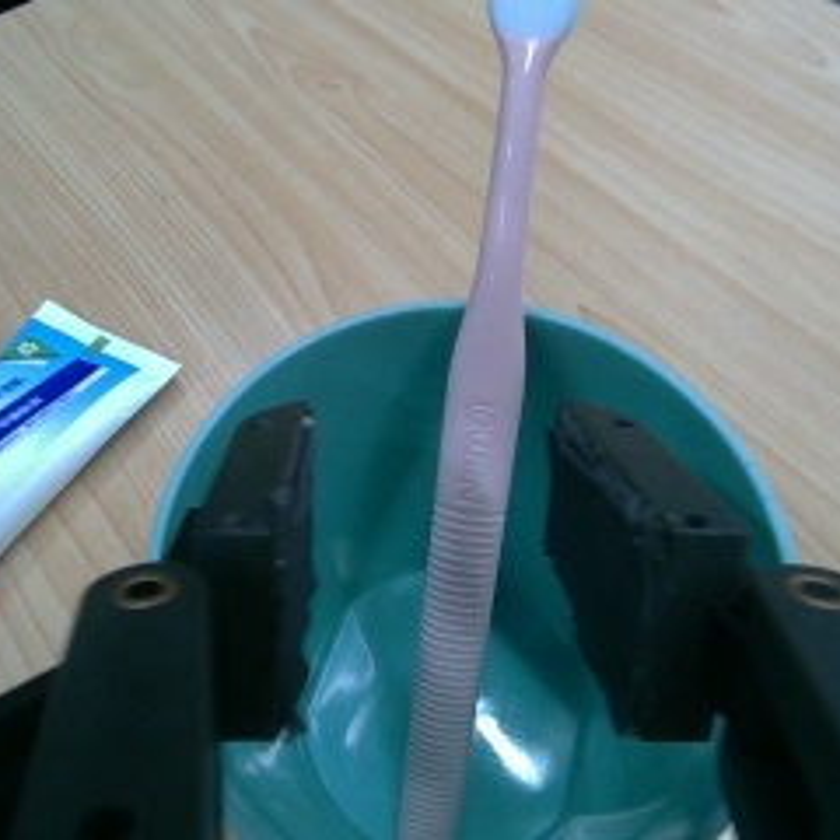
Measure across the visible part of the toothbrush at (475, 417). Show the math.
Real span ≈ 1.2 cm
Edges: (446, 414), (519, 423)
Span in pixels = √((519 − 446)² + (423 − 414)²) = 74 px
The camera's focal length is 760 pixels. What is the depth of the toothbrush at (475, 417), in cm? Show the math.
Depth = focal length × real span ÷ span in pixels = 760 × 1.2 ÷ 74 = 12.3 cm
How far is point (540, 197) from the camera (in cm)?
28.0
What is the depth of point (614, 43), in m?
0.327
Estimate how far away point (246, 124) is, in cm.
31.7
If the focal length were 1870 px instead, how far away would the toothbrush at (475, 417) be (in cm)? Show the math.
Depth = focal length × real span ÷ span in pixels = 1870 × 1.2 ÷ 74 = 30.3 cm
